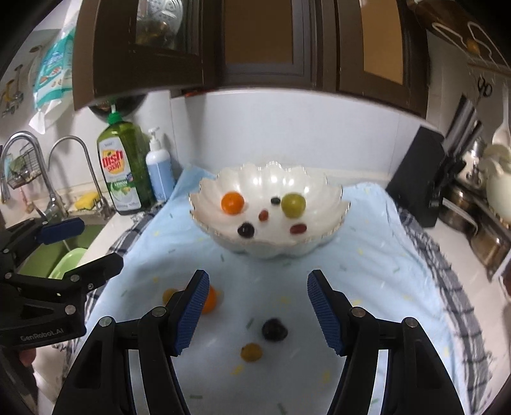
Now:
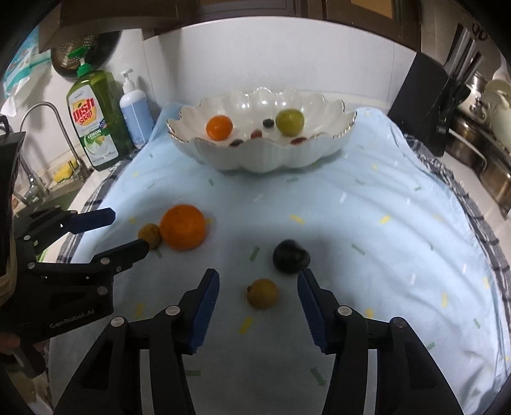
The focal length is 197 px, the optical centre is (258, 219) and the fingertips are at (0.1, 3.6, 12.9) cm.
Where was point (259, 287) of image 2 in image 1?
[249, 348]
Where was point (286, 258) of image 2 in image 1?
[270, 332]
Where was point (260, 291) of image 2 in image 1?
[250, 350]
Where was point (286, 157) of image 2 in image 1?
[283, 251]
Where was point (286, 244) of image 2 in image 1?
[273, 321]
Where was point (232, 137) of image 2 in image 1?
[243, 212]
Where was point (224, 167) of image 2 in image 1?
[233, 248]
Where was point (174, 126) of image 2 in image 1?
[195, 201]
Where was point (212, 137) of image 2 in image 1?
[226, 212]
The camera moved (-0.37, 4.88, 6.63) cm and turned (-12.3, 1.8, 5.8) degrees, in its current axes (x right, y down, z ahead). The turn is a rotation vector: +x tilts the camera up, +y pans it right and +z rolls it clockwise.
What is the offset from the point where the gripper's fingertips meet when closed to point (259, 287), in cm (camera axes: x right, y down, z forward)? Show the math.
In image 1: (249, 348)
Lens distortion: too large to triangulate
Depth by eye ≈ 13.4 cm
Right of the camera ≈ 0.1 cm
Down from the camera ≈ 4.8 cm
Offset = (right, down, depth) - fingertips = (0.1, 4.8, 13.4) - (0.1, 3.6, 12.9) = (0.0, 1.2, 0.5) cm
If I closed now, would that point be between the fingertips? maybe
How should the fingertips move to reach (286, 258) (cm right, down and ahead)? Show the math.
In image 1: (270, 332)
Lens distortion: too large to triangulate
Depth by eye ≈ 14.7 cm
Right of the camera = (x - centre x) × depth / focal length = (286 - 258) × 14.7 / 197 = 2.1 cm
Down from the camera = (y - centre y) × depth / focal length = (258 - 219) × 14.7 / 197 = 2.9 cm
Offset = (right, down, depth) - fingertips = (2.1, 2.9, 14.7) - (0.1, 3.6, 12.9) = (2.0, -0.7, 1.8) cm
If I closed now, would that point be between the fingertips? no
